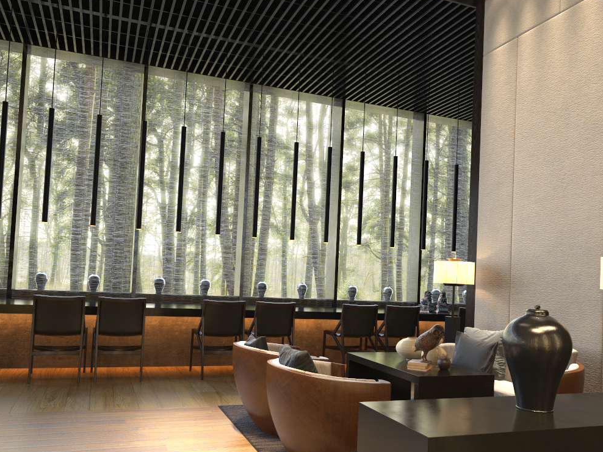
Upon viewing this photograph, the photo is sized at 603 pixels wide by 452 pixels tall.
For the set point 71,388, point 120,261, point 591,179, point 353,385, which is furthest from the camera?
point 120,261

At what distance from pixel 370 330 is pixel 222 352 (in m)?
1.80

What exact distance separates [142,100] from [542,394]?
6557mm

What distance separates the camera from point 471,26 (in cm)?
605

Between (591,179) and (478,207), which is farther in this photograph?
(478,207)

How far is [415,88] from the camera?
803 cm

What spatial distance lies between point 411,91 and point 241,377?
575 centimetres

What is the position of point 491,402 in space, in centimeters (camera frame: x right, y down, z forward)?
(93, 87, 261)

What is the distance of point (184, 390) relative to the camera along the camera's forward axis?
16.2ft

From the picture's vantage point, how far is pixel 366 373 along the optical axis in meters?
4.25

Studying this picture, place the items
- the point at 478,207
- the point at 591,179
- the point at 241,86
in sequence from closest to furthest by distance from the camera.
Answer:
the point at 591,179
the point at 478,207
the point at 241,86

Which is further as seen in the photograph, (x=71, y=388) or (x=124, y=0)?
(x=124, y=0)

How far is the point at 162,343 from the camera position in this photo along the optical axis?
20.4ft

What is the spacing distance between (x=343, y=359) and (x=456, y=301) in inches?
774

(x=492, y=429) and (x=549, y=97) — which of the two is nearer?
(x=492, y=429)

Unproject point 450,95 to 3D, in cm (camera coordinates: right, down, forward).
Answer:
(224, -196, 826)

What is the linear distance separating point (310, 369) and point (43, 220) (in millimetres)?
4226

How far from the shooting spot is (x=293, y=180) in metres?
6.96

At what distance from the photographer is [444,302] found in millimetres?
7360

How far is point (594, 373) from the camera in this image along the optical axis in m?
3.91

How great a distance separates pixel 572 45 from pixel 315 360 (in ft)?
10.6

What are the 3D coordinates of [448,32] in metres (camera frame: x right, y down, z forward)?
(1.67, -2.19, 6.26)

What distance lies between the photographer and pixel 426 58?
7.05 metres
